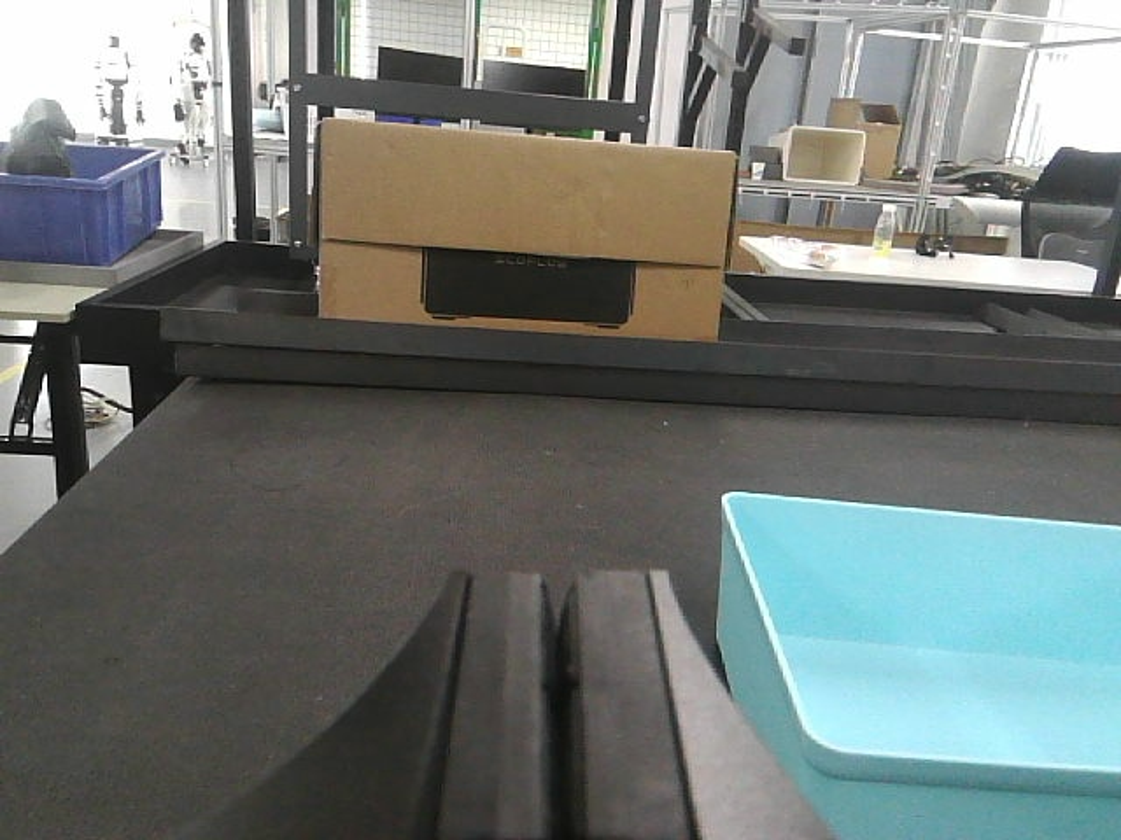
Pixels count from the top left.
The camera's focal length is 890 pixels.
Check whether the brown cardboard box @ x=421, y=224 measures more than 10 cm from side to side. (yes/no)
yes
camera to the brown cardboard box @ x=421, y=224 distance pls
~97.6 cm
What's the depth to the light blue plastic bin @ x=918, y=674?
~57.3 cm
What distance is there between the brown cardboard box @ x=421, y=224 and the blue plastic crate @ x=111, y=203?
~76.0 cm
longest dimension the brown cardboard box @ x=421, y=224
~45.7 cm
